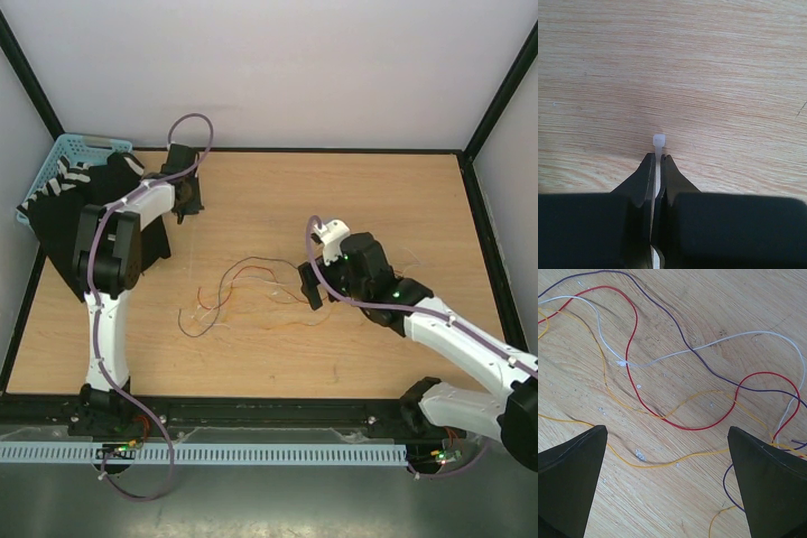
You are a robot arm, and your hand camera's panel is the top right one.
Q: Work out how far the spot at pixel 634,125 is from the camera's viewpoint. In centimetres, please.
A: It's about 14.6 cm away.
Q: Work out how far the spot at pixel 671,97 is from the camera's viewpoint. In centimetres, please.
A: It's about 14.4 cm away.
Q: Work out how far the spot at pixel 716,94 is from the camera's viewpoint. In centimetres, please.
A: It's about 14.7 cm away.
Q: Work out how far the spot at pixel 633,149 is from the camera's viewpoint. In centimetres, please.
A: It's about 15.0 cm away.
